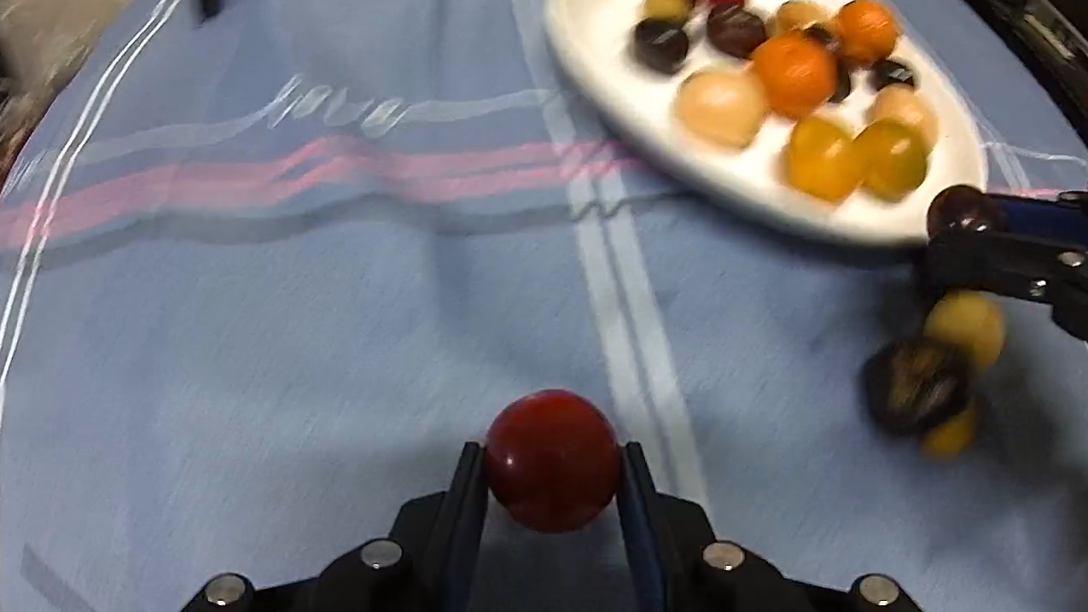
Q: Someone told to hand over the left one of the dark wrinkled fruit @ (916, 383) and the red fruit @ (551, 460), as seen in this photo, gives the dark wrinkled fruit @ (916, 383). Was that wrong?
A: yes
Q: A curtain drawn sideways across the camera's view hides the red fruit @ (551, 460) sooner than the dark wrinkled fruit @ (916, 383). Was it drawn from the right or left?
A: left
